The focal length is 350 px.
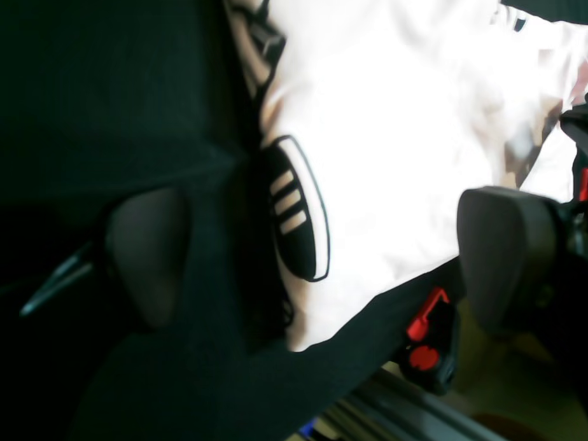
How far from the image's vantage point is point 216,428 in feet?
0.587

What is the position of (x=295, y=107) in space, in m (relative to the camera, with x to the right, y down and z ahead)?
(0.001, -0.052, 0.161)

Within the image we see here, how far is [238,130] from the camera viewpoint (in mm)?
166

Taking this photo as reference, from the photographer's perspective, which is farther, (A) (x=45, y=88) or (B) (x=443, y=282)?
(B) (x=443, y=282)

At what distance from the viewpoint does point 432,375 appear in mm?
239

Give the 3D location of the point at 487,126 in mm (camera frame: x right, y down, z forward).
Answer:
(162, -79, 276)

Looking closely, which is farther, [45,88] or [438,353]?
[438,353]

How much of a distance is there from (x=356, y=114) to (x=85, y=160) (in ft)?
0.431

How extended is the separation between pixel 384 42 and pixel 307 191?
0.356 ft

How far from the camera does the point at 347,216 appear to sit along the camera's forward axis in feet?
0.632

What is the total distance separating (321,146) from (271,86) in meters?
0.039

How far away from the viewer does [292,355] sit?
0.203m

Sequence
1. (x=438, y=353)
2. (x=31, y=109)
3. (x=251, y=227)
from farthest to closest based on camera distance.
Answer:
1. (x=438, y=353)
2. (x=251, y=227)
3. (x=31, y=109)

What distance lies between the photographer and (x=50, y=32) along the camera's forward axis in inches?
4.93

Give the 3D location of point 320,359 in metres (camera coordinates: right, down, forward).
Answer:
(0.017, 0.088, 0.217)

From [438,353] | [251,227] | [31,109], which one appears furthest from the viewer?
[438,353]

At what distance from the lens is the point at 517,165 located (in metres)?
0.309

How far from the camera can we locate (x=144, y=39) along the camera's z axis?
14.0cm

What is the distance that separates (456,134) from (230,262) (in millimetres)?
194

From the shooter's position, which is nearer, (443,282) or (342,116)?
(342,116)

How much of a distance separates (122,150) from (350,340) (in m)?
0.177

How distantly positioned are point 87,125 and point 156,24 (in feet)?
0.158

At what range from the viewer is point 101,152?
0.136m
